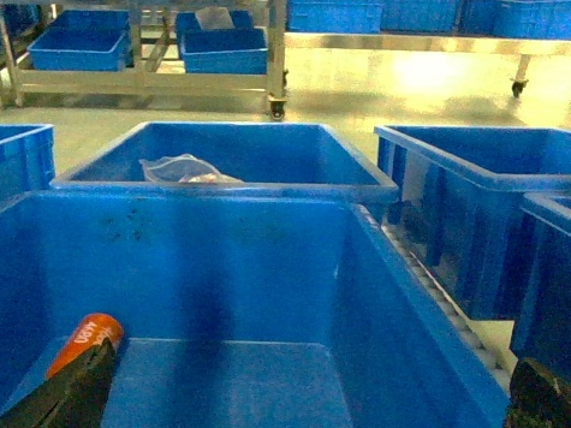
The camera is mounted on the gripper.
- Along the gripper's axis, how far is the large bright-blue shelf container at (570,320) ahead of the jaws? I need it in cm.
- 26.4 cm
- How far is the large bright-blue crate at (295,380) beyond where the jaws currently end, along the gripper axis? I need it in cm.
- 26.1 cm
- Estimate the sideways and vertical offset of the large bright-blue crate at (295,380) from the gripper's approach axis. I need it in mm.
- right by 33 mm and down by 258 mm
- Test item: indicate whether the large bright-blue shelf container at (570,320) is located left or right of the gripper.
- right
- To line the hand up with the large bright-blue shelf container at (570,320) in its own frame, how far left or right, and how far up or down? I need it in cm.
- right by 27.0 cm and down by 18.8 cm
